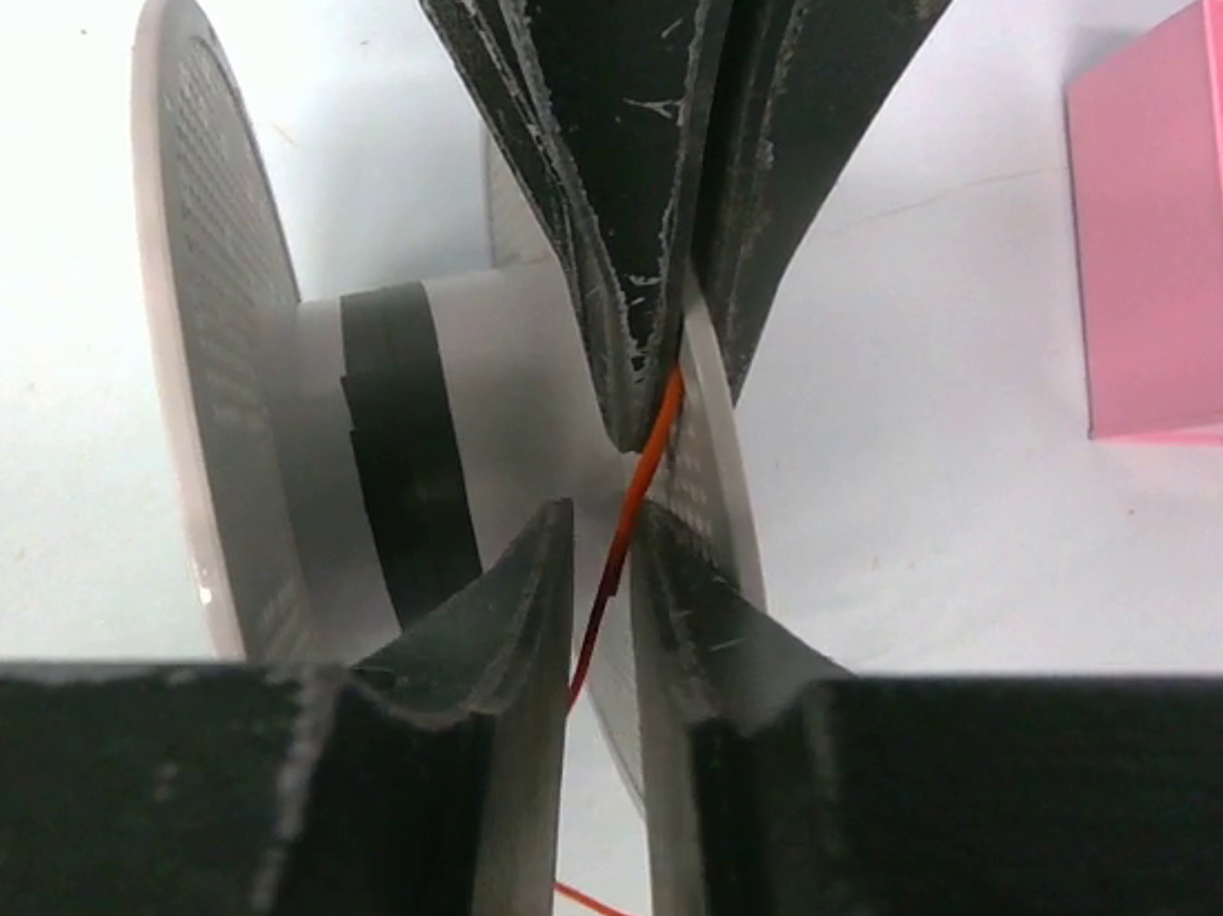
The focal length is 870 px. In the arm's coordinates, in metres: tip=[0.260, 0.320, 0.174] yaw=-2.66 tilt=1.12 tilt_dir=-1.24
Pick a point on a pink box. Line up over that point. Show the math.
Pink box: pixel (1188, 127)
Going straight down, the gripper lands at: (472, 562)
Gap right in the image ≈ 0.261 m
Gap up in the image ≈ 0.163 m
Image right, in the arm's axes = (cos(yaw), sin(yaw)) = (cos(-2.66), sin(-2.66)) = (-0.886, -0.463)
Image up, in the arm's axes = (-sin(yaw), cos(yaw)) = (0.463, -0.886)
Move = gap right × image right + gap up × image up = 0.261 × (-0.886, -0.463) + 0.163 × (0.463, -0.886) = (-0.156, -0.265) m
Target = tip + move = (0.260, 0.320) + (-0.156, -0.265) = (0.104, 0.055) m
Distance to move = √((-0.156)² + (-0.265)²) = 0.308 m
Already lined up (within 0.02 m)? 0.308 ≥ 0.02, so no
